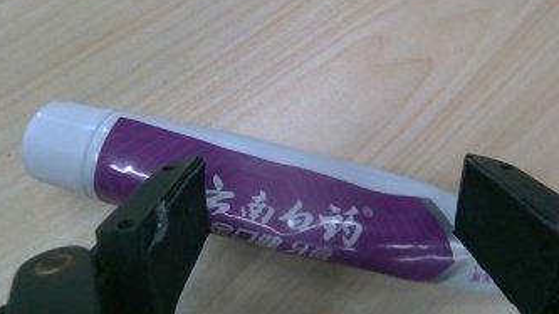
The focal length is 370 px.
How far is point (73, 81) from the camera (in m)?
0.139
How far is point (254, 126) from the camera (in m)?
0.141
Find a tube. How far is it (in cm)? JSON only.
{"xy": [316, 207], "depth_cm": 9.2}
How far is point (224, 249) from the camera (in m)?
0.130
